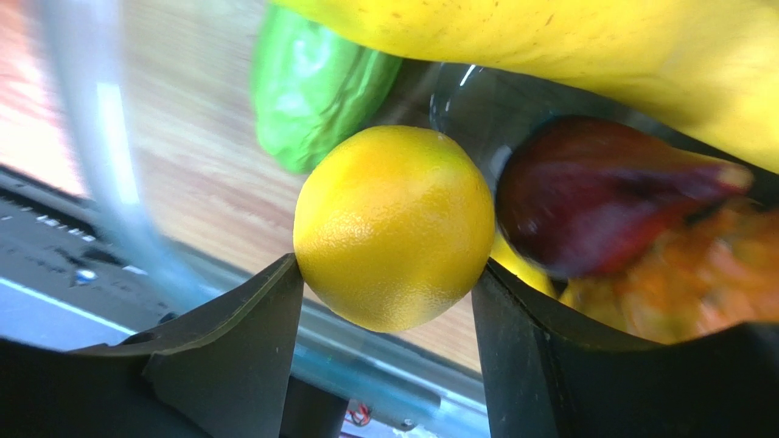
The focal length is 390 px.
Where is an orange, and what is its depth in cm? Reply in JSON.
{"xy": [392, 224], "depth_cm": 11.3}
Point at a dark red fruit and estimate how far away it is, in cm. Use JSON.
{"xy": [603, 191], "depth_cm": 11.2}
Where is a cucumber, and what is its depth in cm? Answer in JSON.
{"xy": [311, 91], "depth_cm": 12.5}
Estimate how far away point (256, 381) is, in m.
0.098
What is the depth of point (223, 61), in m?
0.176
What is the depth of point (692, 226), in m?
0.112
